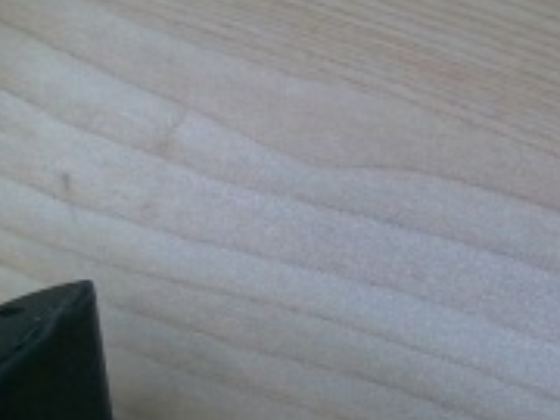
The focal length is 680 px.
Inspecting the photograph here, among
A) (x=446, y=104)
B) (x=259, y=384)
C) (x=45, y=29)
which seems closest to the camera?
(x=259, y=384)

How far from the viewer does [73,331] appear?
7.8 centimetres

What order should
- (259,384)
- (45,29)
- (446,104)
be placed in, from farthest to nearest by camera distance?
(45,29) > (446,104) > (259,384)

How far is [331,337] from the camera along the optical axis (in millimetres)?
101

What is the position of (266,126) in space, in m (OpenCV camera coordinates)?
(-0.002, -0.015, 0.123)

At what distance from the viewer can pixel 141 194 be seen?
118 millimetres

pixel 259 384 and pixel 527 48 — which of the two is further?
pixel 527 48

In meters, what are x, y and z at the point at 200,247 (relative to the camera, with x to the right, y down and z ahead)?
(-0.012, 0.006, 0.112)

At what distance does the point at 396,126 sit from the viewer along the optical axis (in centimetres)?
11.9

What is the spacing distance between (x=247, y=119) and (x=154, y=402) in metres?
0.052

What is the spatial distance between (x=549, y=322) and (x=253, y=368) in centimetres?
4.5

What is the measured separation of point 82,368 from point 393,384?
4.3 cm

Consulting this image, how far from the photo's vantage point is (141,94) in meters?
0.130

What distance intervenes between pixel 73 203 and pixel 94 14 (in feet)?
0.143

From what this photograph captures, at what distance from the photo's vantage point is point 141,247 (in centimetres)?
11.3

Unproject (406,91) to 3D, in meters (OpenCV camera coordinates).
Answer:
(0.023, -0.022, 0.123)

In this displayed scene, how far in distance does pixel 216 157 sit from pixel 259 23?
3.2cm

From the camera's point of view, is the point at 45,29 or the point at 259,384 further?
the point at 45,29

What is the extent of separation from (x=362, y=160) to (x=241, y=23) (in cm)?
4.0

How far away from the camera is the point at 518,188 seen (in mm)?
110

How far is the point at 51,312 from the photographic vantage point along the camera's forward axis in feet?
0.252

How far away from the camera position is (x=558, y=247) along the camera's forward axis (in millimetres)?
104

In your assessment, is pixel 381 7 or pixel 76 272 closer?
pixel 76 272
